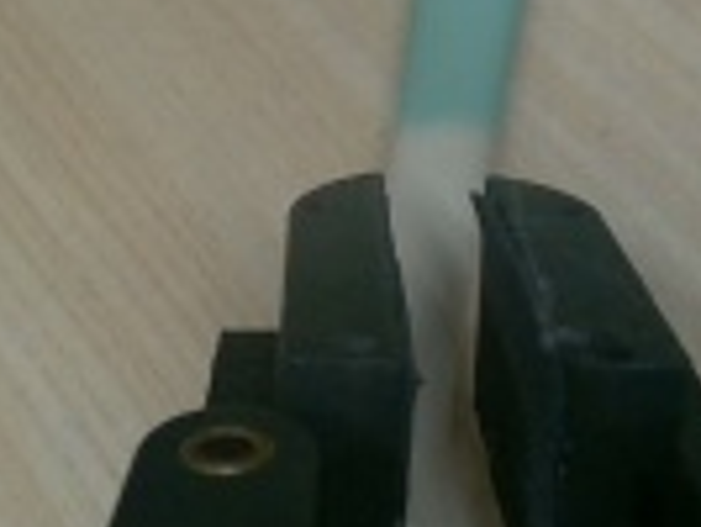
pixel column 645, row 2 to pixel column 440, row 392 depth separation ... 22 mm
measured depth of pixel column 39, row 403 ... 124 mm
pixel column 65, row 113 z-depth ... 132 mm
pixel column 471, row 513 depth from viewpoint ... 116 mm
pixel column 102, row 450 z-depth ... 122 mm
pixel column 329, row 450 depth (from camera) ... 74 mm
